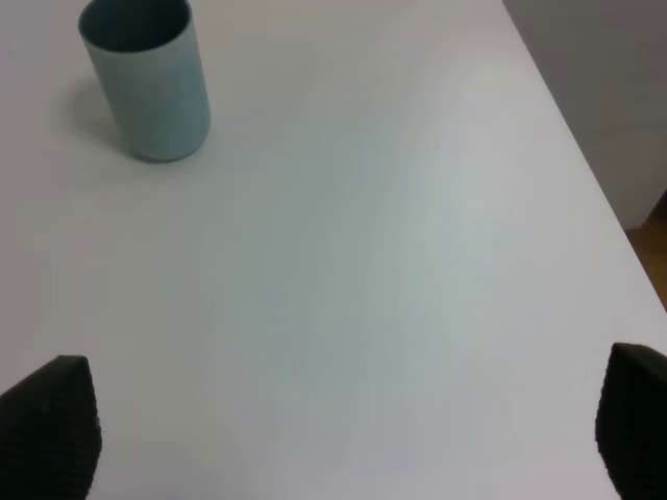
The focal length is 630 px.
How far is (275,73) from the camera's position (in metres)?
0.547

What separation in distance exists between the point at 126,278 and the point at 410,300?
182mm

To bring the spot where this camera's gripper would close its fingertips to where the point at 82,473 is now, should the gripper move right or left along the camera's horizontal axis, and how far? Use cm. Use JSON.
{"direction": "left", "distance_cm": 4.7}

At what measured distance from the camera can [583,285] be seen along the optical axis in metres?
0.424

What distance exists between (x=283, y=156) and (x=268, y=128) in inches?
1.34

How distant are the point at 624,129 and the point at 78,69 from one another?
0.847 meters

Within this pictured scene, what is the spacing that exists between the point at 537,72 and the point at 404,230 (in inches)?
9.00

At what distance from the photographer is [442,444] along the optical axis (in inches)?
13.85

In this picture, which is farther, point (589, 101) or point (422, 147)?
point (589, 101)

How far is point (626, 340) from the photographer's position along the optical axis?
399 millimetres

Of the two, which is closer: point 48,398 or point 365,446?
point 48,398

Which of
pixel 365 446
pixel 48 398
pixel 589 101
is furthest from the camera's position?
pixel 589 101

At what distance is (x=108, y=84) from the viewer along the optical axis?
413 millimetres

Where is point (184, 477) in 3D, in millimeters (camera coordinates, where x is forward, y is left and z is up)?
(333, 78, -118)

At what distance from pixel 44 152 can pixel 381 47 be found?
0.980ft

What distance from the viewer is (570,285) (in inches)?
16.65

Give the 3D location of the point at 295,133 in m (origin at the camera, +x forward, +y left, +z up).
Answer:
(0.502, 0.032, 0.093)

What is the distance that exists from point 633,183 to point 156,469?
106.6cm

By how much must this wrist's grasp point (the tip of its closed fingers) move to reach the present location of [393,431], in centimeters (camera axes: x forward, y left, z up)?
(23.4, -3.0, -7.1)

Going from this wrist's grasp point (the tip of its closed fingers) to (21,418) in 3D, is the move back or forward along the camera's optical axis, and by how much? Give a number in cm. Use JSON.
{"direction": "back", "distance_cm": 2.7}

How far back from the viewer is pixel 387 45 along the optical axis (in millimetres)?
579

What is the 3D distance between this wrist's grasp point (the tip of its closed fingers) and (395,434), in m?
0.246

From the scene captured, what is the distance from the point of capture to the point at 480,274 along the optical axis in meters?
0.426

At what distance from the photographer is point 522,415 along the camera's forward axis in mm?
365

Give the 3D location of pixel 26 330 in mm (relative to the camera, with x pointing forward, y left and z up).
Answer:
(380, 183, -47)

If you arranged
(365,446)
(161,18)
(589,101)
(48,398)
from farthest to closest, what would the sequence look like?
1. (589,101)
2. (161,18)
3. (365,446)
4. (48,398)
